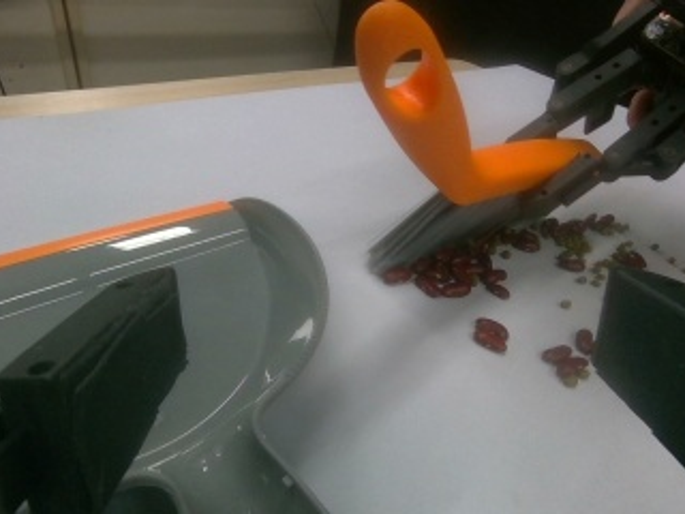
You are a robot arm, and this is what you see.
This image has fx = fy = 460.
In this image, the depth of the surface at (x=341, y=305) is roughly 22.0cm.
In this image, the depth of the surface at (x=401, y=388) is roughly 18.7cm.
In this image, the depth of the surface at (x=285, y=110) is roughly 39.7cm.
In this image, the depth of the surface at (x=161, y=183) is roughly 27.9cm.
